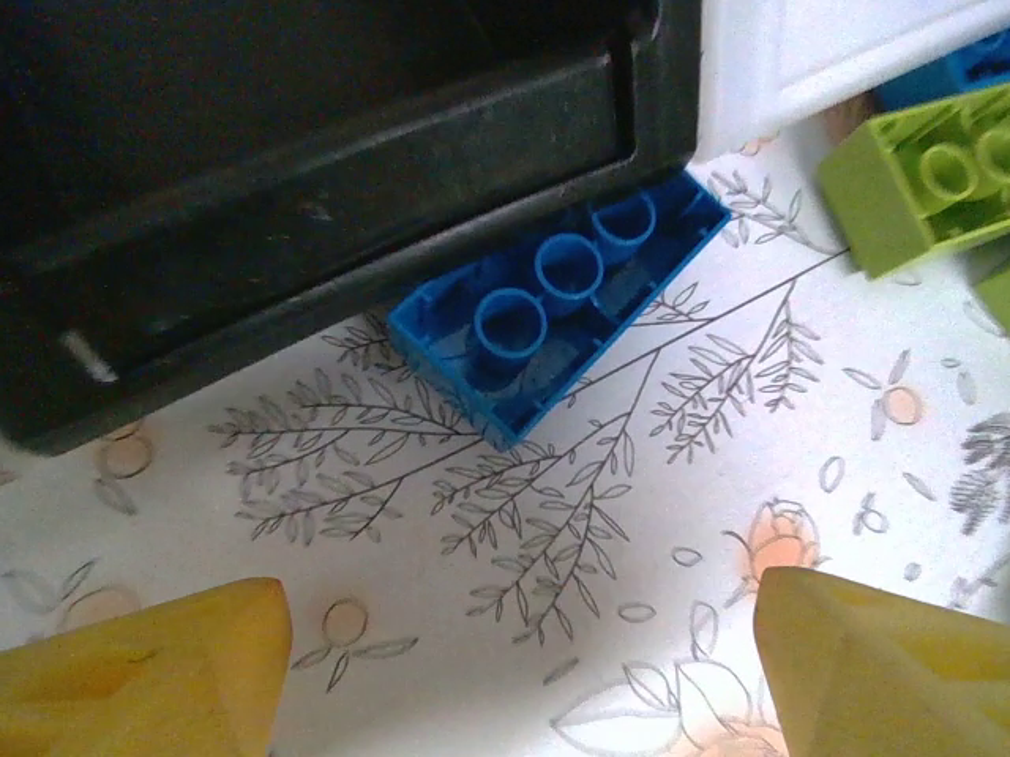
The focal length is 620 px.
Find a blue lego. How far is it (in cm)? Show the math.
Pixel: (507, 330)
Edge pixels: (441, 392), (627, 198)
Span in the image = √((627 - 441)² + (392 - 198)²) = 269 px
Real span ≈ 5.2 cm
Depth = focal length · real span / span in the image = 620 · 5.2 / 269 = 12.0 cm
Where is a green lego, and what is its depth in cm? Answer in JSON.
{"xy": [917, 185], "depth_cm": 13.3}
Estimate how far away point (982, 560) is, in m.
0.14
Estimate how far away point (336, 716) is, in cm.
11.2
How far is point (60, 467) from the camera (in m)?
0.11
